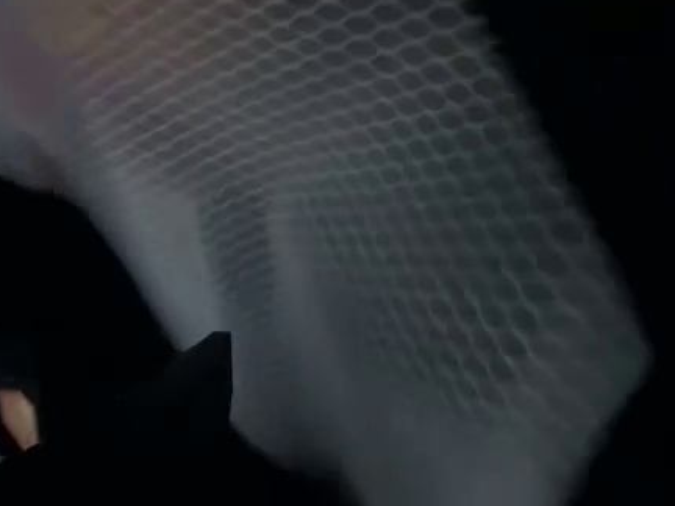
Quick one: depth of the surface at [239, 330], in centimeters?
About 13.5 cm.
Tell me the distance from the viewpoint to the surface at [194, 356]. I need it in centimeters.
About 8.7 cm.
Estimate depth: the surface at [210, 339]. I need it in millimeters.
Roughly 97 mm.
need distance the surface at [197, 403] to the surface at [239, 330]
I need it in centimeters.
I'd say 6.1 cm.
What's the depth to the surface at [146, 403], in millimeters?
The camera is 70 mm from the surface at [146, 403].
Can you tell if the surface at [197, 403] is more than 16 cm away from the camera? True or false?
false
